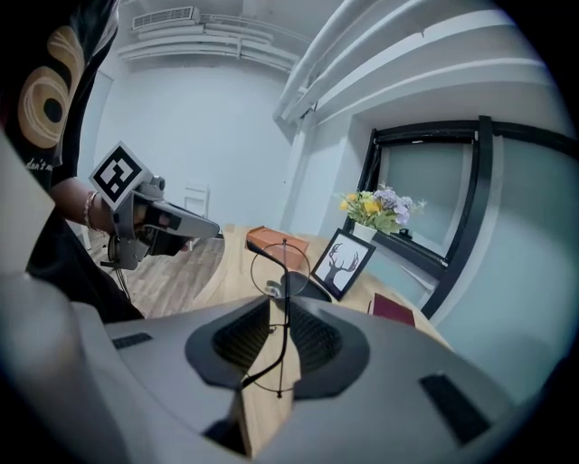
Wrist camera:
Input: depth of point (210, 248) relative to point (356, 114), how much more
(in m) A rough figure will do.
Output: Approximately 0.9 m.
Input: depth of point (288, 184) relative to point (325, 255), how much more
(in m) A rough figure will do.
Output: Approximately 1.1 m.
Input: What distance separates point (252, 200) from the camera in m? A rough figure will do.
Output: Approximately 2.0 m.
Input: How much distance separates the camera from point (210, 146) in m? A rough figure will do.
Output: Approximately 1.6 m.
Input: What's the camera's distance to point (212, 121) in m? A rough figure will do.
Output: Approximately 1.4 m.
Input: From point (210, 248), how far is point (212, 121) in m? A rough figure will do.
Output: Approximately 1.8 m.
